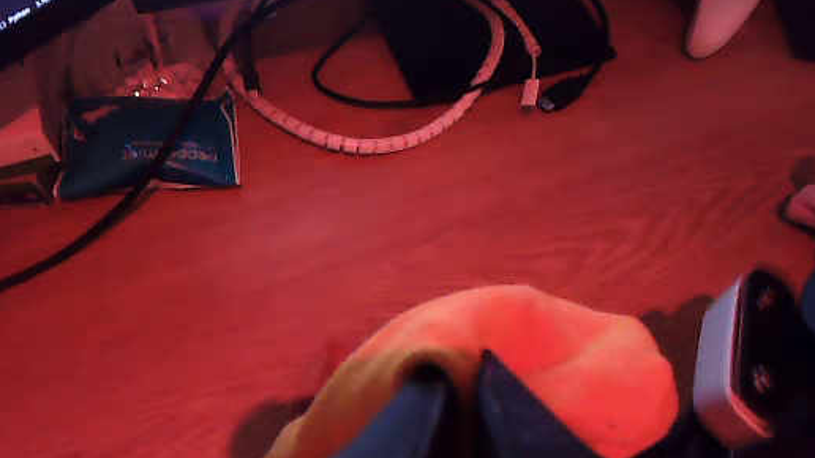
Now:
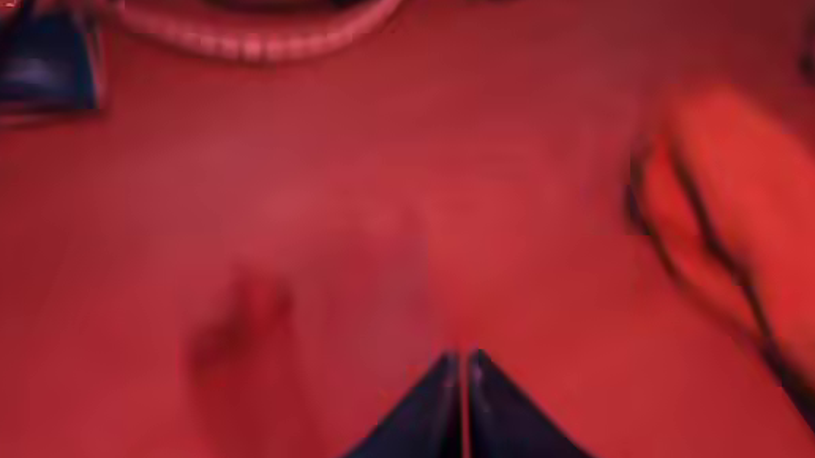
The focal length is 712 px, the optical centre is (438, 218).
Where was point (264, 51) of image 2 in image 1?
[360, 143]
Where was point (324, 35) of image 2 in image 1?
[406, 136]
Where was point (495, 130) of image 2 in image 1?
[526, 234]
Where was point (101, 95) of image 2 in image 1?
[239, 171]
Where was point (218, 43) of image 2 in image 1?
[327, 135]
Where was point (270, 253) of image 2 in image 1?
[351, 318]
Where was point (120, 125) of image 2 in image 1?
[250, 197]
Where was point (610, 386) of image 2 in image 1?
hidden
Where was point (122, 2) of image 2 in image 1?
[255, 93]
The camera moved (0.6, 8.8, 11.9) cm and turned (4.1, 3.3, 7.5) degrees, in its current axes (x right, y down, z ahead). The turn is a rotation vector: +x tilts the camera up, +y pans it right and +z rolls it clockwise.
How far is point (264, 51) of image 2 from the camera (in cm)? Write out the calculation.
In image 1: (360, 143)
Lens distortion: small
With the camera's turn undone = (360, 143) rotated by (-4.1, -3.3, -7.5) degrees = (313, 207)
Parallax in y = 207 - 51 = 156 px
Pixels from centre = 207 - 218 = -11 px
Depth = (focal length · move down - pixels from centre · move ahead) / parallax = (712 · 8.8 - (-11) · 11.9) / 156 = (6265.6 - (-130.9)) / 156 = 6396.5 / 156 = 41.0 cm
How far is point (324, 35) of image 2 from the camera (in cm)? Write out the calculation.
In image 1: (406, 136)
Lens distortion: small
With the camera's turn undone = (406, 136) rotated by (-4.1, -3.3, -7.5) degrees = (358, 194)
Parallax in y = 194 - 35 = 159 px
Pixels from centre = 194 - 218 = -24 px
Depth = (focal length · move down - pixels from centre · move ahead) / parallax = (712 · 8.8 - (-24) · 11.9) / 159 = (6265.6 - (-285.6)) / 159 = 6551.2 / 159 = 41.2 cm
